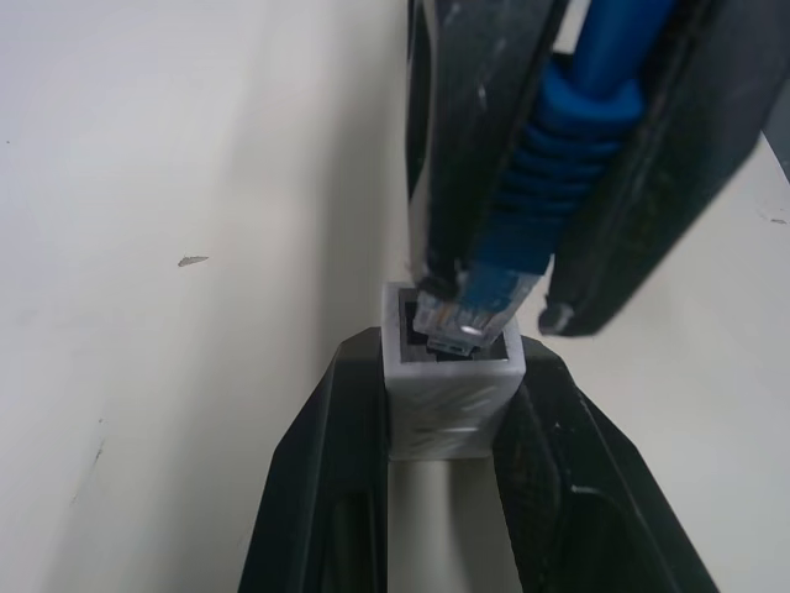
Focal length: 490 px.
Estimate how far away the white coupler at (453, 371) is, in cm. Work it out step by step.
True size: about 2.0 cm
Edges: (384, 371), (525, 371)
Apparent size = 525 - 384 = 141 px
Depth = focal length * true size / apparent size = 490 * 2.0 / 141 = 7.0 cm
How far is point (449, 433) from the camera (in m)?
0.082
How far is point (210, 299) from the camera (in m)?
0.120
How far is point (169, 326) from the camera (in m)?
0.116
